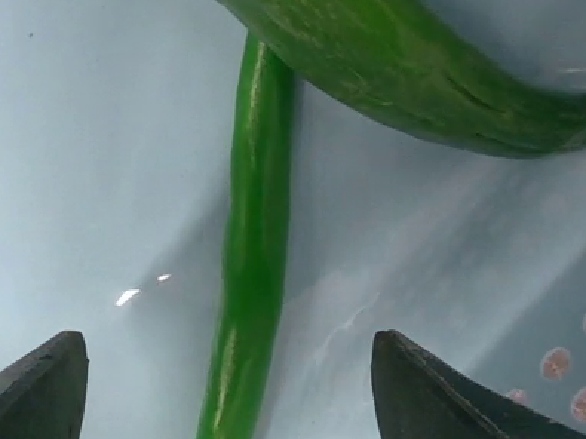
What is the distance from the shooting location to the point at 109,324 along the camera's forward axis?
0.18m

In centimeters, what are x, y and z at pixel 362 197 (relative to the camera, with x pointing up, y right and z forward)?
(0.5, 1.8, 16.8)

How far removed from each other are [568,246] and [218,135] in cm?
9.7

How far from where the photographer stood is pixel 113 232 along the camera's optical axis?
6.55 inches

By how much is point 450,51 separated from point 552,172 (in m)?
0.06

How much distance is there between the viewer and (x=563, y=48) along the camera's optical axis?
0.519 feet

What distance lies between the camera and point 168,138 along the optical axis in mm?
159

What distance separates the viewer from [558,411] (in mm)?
154

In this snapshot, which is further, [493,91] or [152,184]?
[152,184]

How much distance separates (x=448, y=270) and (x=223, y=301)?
6.2 centimetres

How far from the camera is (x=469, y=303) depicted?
18.1 cm

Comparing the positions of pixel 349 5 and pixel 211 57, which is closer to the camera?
pixel 349 5

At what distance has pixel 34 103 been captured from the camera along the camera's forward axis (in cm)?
15.4

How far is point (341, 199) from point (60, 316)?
0.276 feet

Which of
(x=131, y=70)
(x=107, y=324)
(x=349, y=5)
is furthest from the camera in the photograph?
(x=107, y=324)

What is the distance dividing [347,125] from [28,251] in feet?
0.29

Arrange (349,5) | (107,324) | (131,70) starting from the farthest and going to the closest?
(107,324)
(131,70)
(349,5)

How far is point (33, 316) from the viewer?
17.3 cm

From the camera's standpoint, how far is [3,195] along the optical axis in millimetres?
161

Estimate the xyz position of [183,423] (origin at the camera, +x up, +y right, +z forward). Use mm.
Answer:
(-62, -33, 189)

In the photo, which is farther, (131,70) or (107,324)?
(107,324)

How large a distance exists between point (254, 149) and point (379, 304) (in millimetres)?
59

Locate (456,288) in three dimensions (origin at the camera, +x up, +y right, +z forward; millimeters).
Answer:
(-19, 44, 179)
